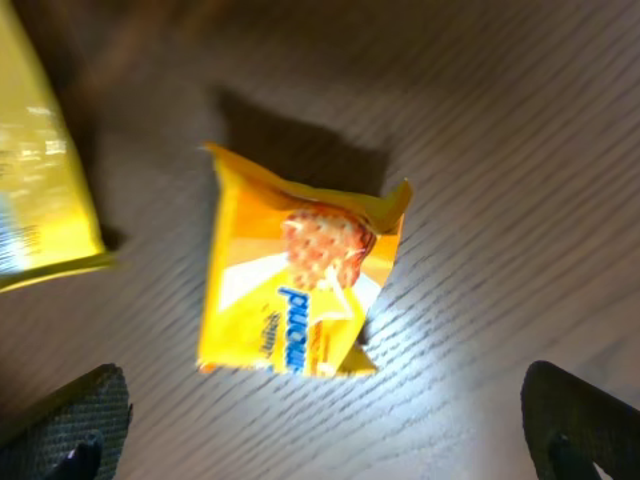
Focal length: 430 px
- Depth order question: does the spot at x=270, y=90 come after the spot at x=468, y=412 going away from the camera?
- No.
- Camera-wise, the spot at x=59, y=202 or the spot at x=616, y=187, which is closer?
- The spot at x=59, y=202.
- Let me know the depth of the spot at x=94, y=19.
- About 11.9 cm.
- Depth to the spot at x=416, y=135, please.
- About 13.4 cm.
